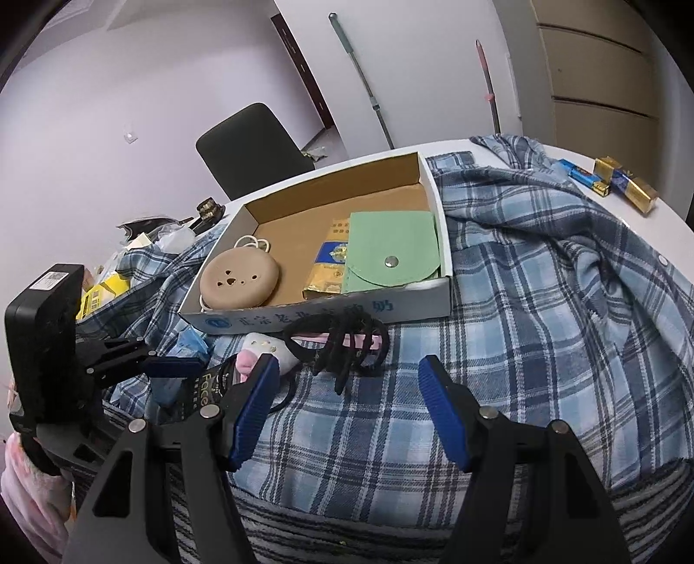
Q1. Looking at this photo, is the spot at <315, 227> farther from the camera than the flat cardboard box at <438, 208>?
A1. Yes.

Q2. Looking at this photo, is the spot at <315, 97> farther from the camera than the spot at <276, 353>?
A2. Yes.

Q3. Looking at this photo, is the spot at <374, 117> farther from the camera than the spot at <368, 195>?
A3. Yes.

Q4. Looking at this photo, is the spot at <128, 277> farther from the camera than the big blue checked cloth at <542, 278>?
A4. Yes.

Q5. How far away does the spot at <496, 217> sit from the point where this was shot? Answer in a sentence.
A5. The camera sees the spot at <496, 217> at a depth of 18.8 centimeters.

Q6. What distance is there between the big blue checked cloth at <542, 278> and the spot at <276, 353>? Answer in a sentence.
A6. Going straight from the big blue checked cloth at <542, 278> to the spot at <276, 353> covers 19.6 centimeters.

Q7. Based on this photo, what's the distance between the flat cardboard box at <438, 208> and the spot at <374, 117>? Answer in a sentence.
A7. A string stretched from the flat cardboard box at <438, 208> to the spot at <374, 117> would measure 125.4 centimeters.

